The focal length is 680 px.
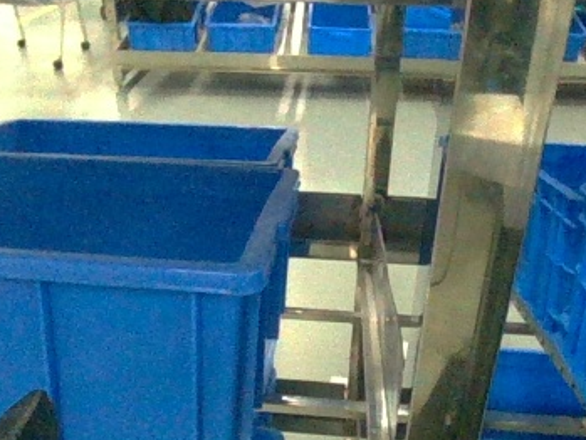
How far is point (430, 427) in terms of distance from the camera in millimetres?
342

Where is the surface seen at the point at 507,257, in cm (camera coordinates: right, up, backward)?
(9.3, -1.7, -29.6)

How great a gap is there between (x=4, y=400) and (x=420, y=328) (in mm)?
300

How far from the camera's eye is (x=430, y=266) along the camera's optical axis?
30.4 cm

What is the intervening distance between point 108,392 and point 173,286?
0.331ft

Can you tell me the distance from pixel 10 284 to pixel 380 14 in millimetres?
730

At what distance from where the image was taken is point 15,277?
41.5 centimetres

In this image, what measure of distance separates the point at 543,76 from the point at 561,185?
51.1 cm

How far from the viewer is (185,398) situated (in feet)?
1.45

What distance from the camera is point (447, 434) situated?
0.34 metres

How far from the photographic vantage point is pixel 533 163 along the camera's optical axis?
0.28 meters

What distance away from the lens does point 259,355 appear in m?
0.52

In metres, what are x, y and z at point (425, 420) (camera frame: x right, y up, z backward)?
(0.067, -0.102, -0.340)

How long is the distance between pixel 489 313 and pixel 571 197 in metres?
0.43

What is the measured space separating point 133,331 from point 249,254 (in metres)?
0.09

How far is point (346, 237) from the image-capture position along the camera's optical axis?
1133 millimetres

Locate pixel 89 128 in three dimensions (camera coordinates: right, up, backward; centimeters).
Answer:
(-32.4, 14.5, -109.2)

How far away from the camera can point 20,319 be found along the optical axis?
0.43m
